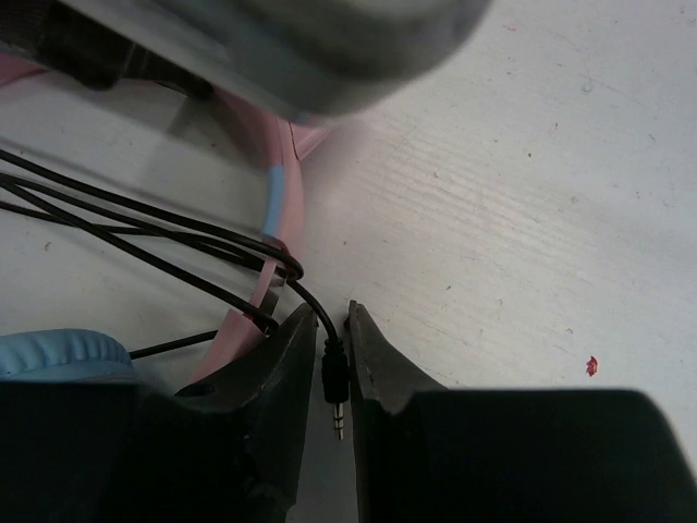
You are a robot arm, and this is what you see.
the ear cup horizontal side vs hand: Left.
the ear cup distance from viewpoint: 0.114 m.
